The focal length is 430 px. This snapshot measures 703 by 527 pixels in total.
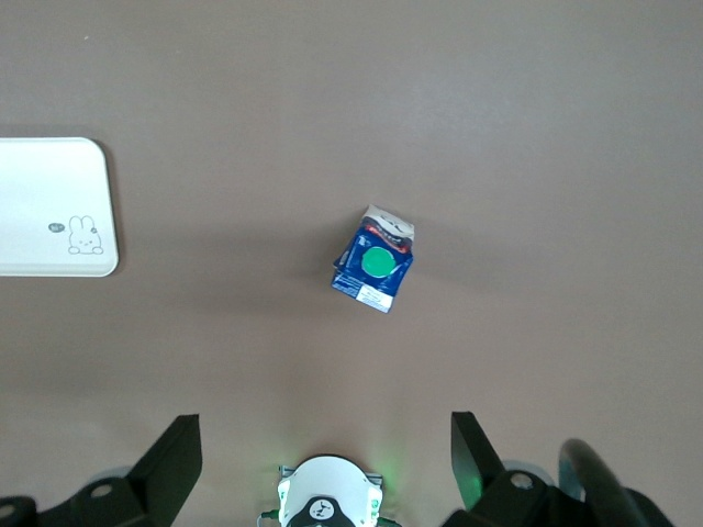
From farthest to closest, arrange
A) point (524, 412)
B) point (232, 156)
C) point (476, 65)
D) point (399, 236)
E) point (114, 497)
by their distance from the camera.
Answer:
point (524, 412)
point (232, 156)
point (476, 65)
point (399, 236)
point (114, 497)

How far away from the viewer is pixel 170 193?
66.0cm

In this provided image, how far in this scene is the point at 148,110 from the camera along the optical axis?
24.92 inches

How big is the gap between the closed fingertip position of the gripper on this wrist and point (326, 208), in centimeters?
50.9

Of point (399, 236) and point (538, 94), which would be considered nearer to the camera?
point (399, 236)

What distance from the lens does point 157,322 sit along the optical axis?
0.713m

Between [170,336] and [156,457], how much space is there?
2.145 feet

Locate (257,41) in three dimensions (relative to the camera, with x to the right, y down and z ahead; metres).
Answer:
(-0.137, -0.319, 0.601)

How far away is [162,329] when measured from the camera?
0.716 metres

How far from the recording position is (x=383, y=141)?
24.48 inches

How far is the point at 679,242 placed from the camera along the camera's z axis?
0.626 meters

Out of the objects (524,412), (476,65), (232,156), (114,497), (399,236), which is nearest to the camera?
(114,497)

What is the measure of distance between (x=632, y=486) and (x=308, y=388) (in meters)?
0.584

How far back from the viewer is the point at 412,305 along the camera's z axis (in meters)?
0.677

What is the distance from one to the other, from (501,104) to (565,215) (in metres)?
0.188

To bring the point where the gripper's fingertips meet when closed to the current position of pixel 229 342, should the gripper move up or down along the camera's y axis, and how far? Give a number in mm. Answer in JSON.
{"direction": "down", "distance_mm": 69}

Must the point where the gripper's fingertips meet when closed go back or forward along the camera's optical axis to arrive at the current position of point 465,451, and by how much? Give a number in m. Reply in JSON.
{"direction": "back", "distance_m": 0.034}

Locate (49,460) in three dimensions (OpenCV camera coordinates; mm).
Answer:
(-575, 370, 796)

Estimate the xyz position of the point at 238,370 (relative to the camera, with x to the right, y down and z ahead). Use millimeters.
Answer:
(-197, 180, 724)

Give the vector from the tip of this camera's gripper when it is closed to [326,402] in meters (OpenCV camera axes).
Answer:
(-0.036, 0.175, 0.564)

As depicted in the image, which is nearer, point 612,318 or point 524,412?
point 612,318

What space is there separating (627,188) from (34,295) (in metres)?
0.963

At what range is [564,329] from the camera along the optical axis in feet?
2.197

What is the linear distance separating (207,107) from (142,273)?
0.947 feet

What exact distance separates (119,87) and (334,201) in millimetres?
363

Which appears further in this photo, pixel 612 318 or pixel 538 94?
pixel 612 318

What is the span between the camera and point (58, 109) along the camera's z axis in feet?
2.102
